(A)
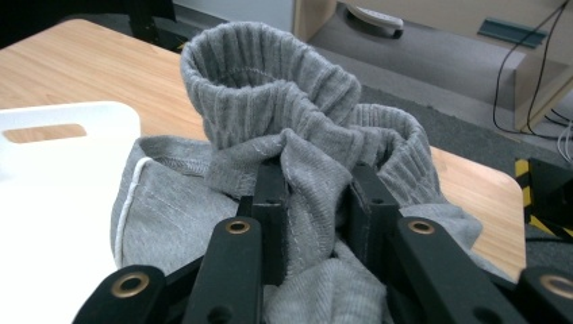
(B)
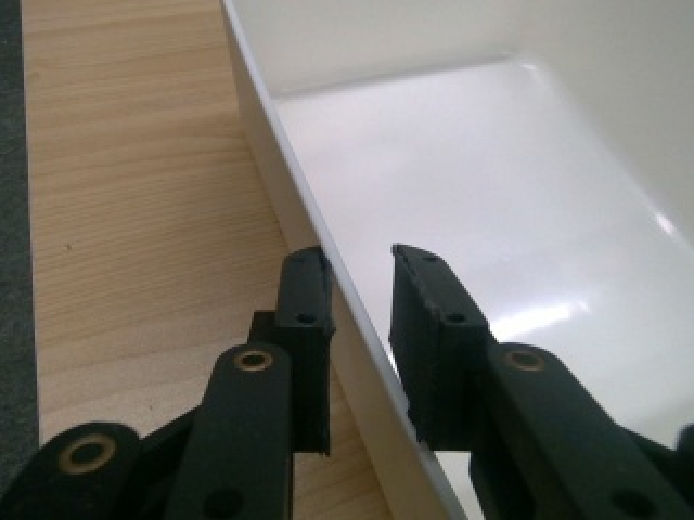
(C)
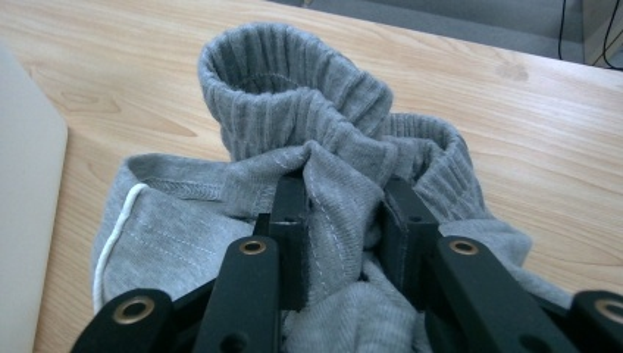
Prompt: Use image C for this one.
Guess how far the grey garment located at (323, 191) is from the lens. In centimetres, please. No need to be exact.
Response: About 9 cm

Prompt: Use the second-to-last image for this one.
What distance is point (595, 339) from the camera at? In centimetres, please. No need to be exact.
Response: About 20 cm

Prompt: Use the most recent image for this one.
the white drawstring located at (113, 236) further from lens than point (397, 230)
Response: Yes

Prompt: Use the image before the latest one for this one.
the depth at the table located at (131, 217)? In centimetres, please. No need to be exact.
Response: About 21 cm

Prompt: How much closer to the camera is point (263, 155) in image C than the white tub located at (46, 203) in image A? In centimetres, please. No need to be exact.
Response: 21 cm

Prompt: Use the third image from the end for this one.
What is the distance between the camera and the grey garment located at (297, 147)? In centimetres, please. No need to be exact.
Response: About 9 cm

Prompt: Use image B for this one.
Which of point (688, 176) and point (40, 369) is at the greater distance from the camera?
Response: Point (688, 176)

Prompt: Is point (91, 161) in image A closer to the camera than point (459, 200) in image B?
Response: No

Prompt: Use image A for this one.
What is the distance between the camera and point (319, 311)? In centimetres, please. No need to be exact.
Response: About 7 cm

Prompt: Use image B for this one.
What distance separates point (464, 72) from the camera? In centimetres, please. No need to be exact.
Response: About 27 cm

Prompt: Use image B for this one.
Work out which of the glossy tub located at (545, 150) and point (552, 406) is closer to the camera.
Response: Point (552, 406)

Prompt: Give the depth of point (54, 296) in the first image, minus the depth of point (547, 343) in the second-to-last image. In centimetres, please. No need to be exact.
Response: 6 cm

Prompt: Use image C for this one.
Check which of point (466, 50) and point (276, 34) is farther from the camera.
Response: Point (466, 50)

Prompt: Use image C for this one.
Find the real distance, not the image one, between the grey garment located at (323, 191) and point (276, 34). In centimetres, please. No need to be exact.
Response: About 7 cm

